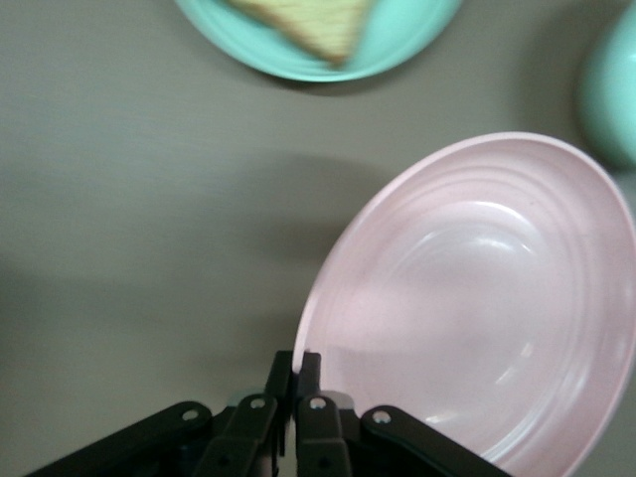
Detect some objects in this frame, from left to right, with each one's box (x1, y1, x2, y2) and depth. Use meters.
1. turquoise plate: [176, 0, 461, 82]; 0.252 m
2. bread slice: [227, 0, 375, 67]; 0.237 m
3. turquoise cup: [577, 1, 636, 169]; 0.241 m

